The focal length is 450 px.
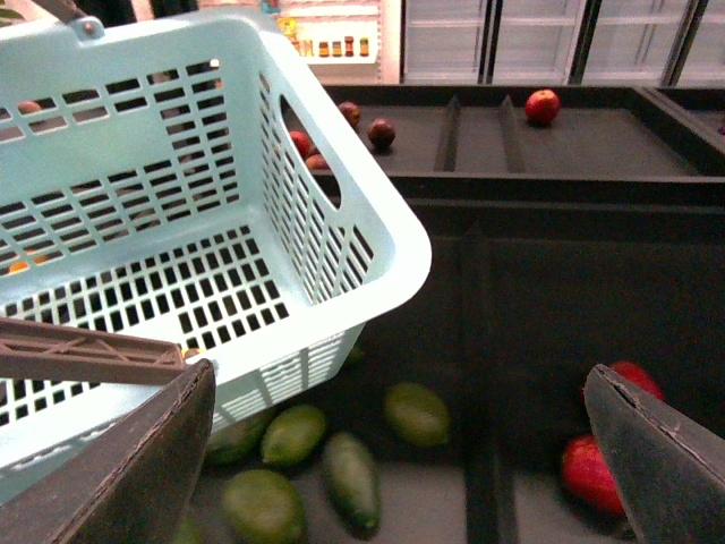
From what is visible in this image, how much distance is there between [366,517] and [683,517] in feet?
1.209

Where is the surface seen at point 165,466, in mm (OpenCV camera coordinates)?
(-34, 33, 78)

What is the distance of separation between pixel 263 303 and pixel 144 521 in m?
0.357

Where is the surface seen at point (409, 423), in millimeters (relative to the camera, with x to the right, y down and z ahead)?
(47, 148, 458)

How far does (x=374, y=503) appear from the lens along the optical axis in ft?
1.321

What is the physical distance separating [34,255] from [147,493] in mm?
424

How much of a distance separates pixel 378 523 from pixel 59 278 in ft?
1.240

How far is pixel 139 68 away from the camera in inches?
13.30

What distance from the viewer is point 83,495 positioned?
6.2cm

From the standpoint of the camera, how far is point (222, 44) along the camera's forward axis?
35.3cm

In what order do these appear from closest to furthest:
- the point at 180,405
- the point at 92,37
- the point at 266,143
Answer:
the point at 180,405, the point at 92,37, the point at 266,143

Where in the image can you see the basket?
(340, 227)

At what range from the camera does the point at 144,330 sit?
0.401 meters

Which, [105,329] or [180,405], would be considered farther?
[105,329]

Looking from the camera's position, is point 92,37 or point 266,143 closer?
point 92,37

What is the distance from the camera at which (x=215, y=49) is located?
0.354m

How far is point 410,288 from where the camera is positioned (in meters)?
0.214

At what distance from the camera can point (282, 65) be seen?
1.029ft
